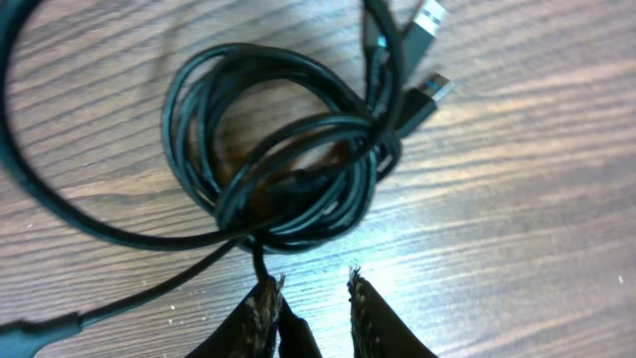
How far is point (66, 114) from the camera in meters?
0.153

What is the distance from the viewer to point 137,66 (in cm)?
14.8

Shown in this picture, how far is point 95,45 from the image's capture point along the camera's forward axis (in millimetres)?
144

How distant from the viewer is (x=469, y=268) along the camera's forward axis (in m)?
0.200

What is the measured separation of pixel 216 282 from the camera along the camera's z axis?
190 mm

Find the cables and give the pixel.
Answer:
[279, 164]

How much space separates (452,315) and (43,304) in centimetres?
25.1

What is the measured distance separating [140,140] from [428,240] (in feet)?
0.545

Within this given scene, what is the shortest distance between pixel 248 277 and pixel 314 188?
0.242 feet

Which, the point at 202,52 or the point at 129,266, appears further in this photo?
the point at 129,266

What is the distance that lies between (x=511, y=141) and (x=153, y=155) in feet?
0.618

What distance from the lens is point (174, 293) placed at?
190mm

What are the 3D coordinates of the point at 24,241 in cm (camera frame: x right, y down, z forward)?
(-15.9, 3.3, 17.3)

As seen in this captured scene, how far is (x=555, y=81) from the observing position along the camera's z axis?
16.4cm

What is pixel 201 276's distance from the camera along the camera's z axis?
0.617ft

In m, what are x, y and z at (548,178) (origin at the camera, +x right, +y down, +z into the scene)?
(0.131, -0.001, 0.183)

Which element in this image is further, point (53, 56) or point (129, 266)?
point (129, 266)

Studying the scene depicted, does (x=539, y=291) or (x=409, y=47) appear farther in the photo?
(x=539, y=291)
